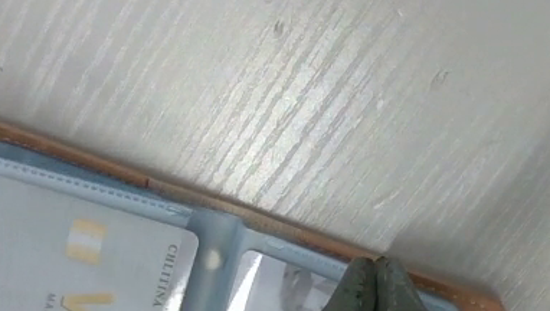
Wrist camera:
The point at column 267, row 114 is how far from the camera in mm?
166 millimeters
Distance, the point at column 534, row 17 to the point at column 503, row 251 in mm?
58 millimeters
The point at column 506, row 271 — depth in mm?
151 millimeters
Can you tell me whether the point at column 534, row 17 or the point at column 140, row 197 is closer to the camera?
the point at column 534, row 17
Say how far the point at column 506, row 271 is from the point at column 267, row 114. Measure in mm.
74 millimeters
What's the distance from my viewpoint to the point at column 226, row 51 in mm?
168 millimeters
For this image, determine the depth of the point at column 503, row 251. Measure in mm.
150 millimeters
